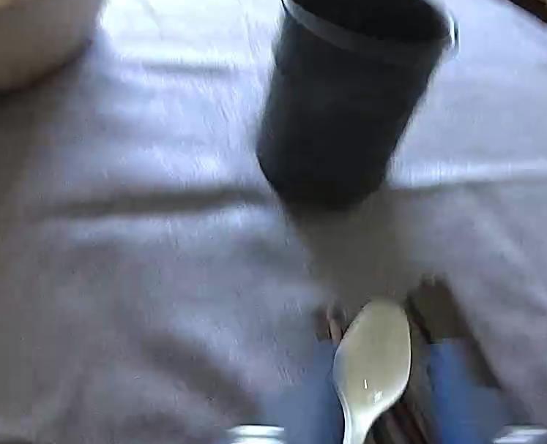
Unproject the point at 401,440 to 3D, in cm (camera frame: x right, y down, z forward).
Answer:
(5.1, 9.3, 16.9)

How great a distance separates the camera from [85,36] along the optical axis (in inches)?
11.23

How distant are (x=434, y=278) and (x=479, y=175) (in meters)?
0.093

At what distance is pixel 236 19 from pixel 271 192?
17.7 cm

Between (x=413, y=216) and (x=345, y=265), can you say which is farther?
(x=413, y=216)

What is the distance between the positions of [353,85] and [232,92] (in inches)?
5.04

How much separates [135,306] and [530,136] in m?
0.300

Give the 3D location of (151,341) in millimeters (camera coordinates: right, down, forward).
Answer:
(-54, 50, 185)

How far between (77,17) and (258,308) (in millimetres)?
221

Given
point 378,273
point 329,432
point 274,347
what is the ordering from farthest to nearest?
point 378,273, point 274,347, point 329,432

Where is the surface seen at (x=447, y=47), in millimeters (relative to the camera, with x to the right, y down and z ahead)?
(68, -73, 165)

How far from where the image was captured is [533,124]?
1.026 feet

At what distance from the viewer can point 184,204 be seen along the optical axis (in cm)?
22.7

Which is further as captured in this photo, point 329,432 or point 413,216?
point 413,216

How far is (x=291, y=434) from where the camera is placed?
79 millimetres

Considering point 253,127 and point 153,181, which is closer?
point 153,181

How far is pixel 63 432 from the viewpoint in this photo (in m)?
0.157

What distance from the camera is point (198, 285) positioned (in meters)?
0.202

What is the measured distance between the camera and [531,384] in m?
0.187

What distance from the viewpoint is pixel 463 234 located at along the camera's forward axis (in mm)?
237

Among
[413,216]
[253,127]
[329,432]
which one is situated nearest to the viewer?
[329,432]

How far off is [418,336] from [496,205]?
110 mm

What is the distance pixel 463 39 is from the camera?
1.232 ft
